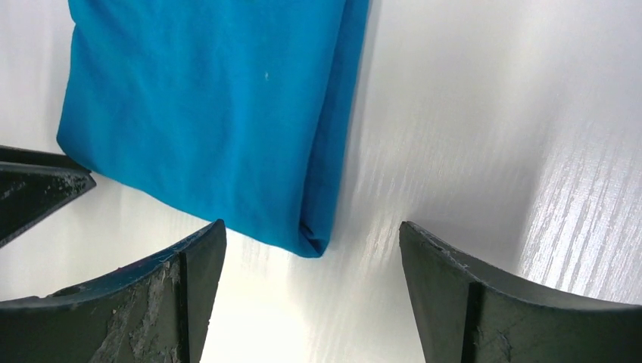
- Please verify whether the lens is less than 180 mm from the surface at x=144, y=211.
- No
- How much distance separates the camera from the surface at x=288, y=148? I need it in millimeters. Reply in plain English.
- In this image, the depth of the surface at x=288, y=148 is roughly 163 mm.
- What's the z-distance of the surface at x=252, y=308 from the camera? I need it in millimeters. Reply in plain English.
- From the look of it, the surface at x=252, y=308 is 196 mm from the camera.
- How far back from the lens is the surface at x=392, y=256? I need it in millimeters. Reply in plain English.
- The distance between the lens and the surface at x=392, y=256 is 155 mm.
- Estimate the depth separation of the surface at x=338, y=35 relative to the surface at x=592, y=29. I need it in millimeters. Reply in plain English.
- Measured from the camera, the surface at x=338, y=35 sits behind the surface at x=592, y=29 by 35 mm.
